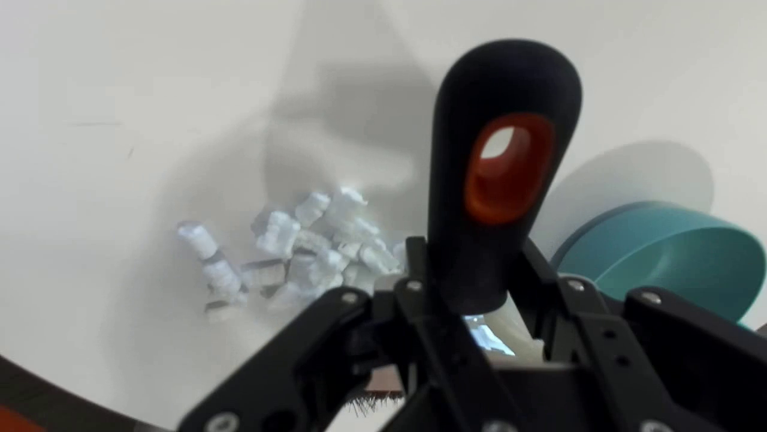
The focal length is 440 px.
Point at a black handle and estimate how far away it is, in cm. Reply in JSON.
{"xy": [510, 87], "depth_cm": 10.5}
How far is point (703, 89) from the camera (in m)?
0.329
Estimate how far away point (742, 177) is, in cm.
38.4
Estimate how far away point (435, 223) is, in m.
0.145
